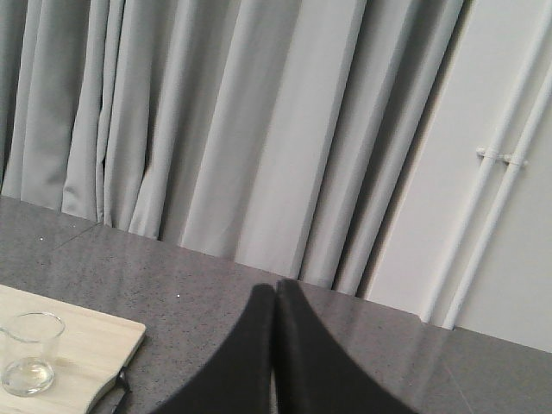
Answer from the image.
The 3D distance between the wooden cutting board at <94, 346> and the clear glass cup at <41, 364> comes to 5.8cm.
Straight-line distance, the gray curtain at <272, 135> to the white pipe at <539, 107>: 47.5cm.
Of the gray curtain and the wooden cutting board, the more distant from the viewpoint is the gray curtain.
